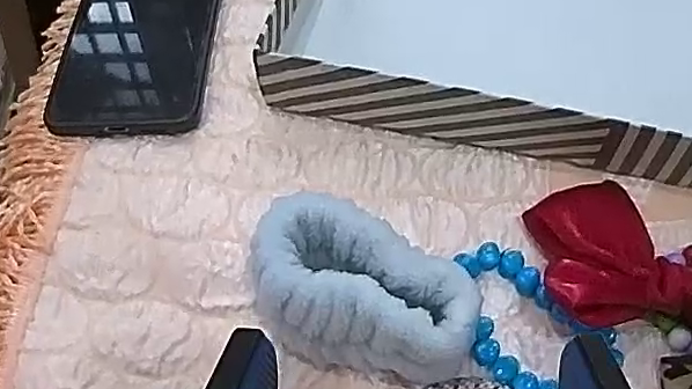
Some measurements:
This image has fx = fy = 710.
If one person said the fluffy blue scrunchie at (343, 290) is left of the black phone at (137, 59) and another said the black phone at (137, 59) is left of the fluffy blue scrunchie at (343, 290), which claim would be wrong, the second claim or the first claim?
the first claim
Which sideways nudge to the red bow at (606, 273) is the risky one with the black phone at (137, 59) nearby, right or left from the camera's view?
left
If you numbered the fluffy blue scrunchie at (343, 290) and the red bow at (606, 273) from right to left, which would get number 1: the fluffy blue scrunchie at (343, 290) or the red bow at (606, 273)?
the red bow
